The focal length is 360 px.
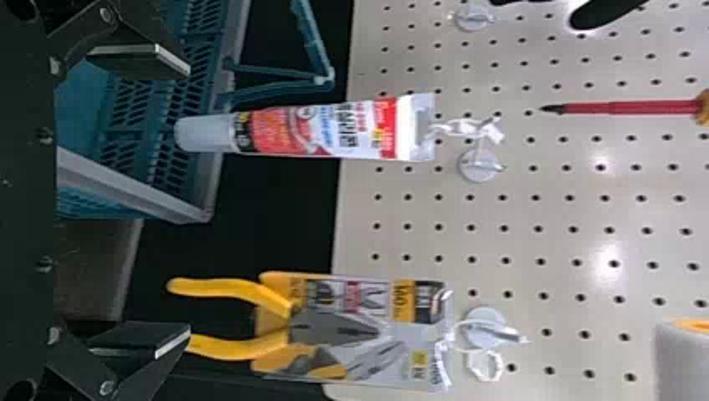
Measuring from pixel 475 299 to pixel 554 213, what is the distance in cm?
10.7

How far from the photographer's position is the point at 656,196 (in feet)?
1.04

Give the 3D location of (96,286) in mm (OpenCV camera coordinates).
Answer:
(-287, 96, 391)

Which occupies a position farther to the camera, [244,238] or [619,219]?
[244,238]

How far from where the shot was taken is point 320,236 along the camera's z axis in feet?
1.29

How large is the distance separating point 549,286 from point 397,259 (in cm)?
13.3

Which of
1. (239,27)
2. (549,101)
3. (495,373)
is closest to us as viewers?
(495,373)

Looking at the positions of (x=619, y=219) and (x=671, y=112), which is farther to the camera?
(x=619, y=219)

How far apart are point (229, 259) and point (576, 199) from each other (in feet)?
1.18

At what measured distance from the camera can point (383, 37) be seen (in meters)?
0.42

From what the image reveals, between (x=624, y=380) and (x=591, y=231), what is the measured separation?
0.12 meters

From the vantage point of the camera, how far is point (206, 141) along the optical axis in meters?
0.31

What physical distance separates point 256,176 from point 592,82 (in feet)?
1.22

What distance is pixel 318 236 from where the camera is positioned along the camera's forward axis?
0.39 m

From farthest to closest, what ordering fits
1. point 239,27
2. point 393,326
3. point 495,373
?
point 239,27 > point 495,373 > point 393,326

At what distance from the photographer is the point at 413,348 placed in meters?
0.24

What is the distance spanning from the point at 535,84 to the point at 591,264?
18.5 centimetres

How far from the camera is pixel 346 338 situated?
0.25 meters

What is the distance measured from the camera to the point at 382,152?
277 mm

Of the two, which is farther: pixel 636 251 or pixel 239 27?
pixel 239 27

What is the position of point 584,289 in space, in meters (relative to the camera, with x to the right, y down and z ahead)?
(0.191, 0.078, 0.307)

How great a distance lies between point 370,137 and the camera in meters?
0.28

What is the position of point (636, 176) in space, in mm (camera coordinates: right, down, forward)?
(250, -20, 326)
